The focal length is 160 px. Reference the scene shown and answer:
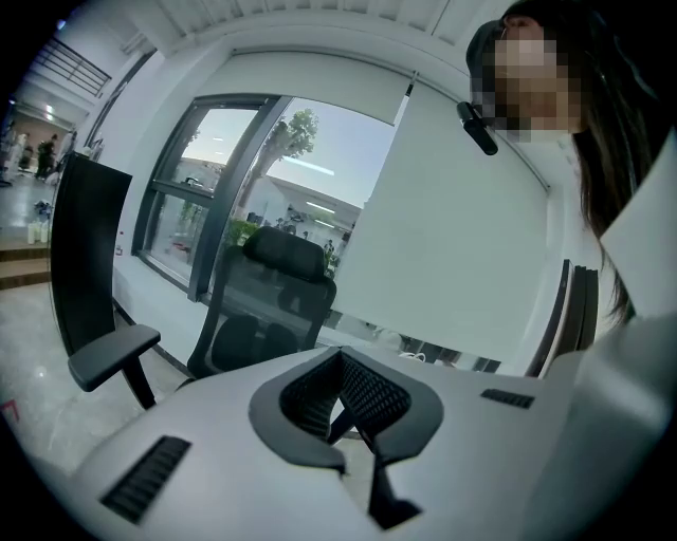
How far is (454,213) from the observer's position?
2.663ft

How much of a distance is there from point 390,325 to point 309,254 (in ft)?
1.987

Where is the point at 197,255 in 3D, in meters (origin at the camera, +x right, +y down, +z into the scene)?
(-0.921, -0.092, 0.843)

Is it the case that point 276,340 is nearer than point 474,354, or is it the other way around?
point 276,340

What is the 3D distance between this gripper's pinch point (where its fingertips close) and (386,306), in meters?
0.805

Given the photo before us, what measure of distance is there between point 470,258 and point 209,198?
171.9cm

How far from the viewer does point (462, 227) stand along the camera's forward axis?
0.819m

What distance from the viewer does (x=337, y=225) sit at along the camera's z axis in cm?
88.8

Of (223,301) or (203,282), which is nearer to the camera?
(223,301)

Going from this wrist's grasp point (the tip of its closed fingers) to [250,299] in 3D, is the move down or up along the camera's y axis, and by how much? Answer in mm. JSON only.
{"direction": "down", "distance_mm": 72}

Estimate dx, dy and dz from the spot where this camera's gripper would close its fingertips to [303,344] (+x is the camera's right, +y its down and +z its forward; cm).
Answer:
(-15.5, 26.5, 51.3)

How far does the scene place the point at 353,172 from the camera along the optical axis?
2.762ft

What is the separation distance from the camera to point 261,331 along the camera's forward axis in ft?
1.894

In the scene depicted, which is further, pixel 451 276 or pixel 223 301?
pixel 451 276

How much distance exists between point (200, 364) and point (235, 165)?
109.3 cm

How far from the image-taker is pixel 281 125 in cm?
82.0

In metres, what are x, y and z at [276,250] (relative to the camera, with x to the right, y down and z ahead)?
(-0.269, -0.080, 0.670)

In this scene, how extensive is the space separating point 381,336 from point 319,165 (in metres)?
1.342

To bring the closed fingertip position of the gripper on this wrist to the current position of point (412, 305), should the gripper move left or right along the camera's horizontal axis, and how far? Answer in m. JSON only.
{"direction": "right", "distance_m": 0.415}

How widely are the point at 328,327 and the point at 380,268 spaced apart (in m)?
0.668

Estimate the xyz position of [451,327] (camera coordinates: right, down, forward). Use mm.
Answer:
(729, 375, 874)

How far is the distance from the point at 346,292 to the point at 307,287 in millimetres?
231

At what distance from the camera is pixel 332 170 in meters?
0.848

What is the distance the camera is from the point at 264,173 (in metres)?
0.873

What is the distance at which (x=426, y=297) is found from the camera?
85.4 cm
